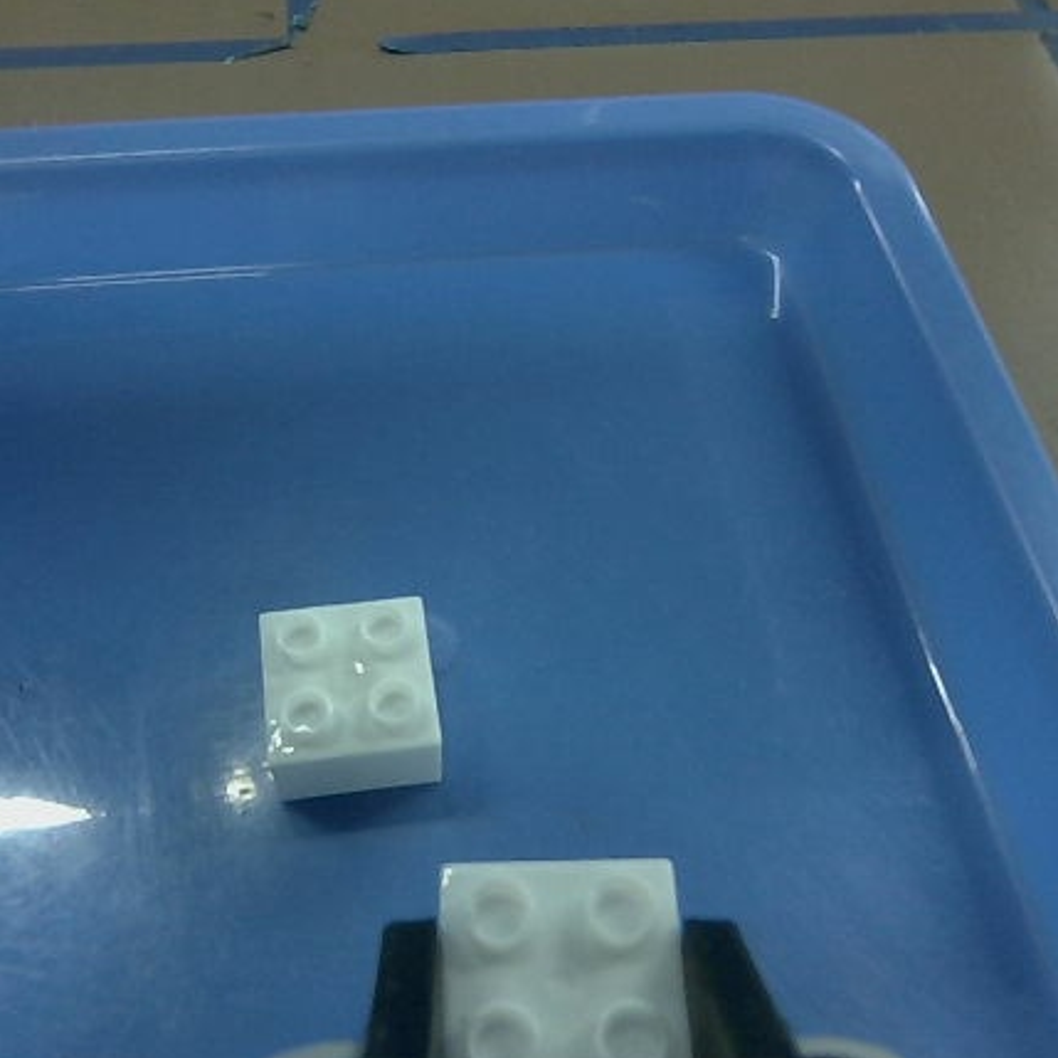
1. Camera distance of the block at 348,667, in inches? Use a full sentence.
The block at 348,667 lies at roughly 8.6 inches from the camera.
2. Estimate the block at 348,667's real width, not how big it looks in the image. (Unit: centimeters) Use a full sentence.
The block at 348,667 is roughly 3.1 centimeters across.
